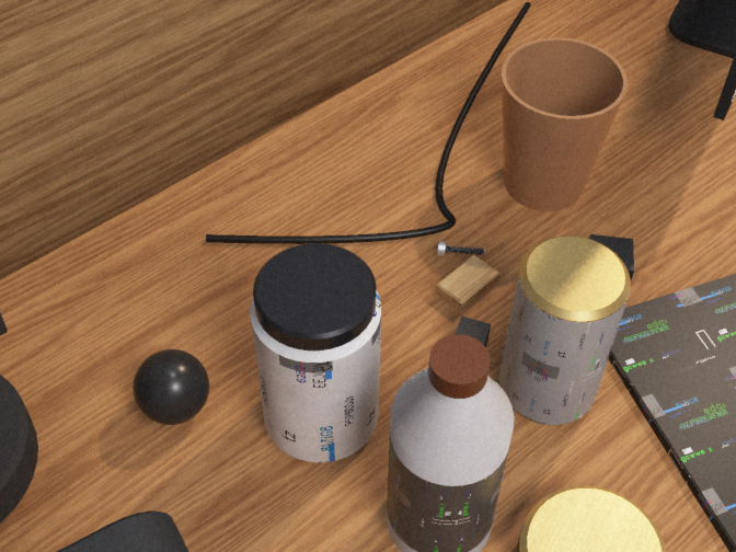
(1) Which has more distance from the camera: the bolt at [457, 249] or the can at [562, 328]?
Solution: bolt
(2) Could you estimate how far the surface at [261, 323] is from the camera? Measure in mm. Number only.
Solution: 580
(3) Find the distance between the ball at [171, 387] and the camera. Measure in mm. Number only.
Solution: 651
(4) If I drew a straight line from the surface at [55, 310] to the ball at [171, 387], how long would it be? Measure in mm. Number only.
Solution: 146
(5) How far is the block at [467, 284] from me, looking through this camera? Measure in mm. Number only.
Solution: 746
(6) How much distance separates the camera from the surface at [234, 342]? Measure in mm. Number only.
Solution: 728
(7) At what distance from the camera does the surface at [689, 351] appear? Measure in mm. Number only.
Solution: 715
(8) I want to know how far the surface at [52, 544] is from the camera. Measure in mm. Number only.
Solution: 631
